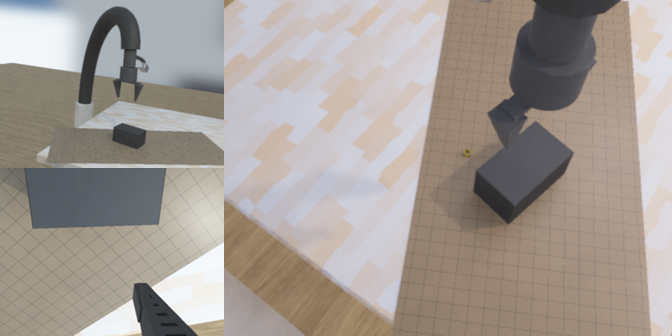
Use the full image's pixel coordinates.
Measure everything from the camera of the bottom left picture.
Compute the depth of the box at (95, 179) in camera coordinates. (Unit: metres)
about 0.199 metres
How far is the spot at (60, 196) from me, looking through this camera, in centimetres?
about 20.2 centimetres
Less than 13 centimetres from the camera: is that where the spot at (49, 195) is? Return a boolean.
false
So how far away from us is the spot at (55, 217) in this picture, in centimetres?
about 21.1 centimetres
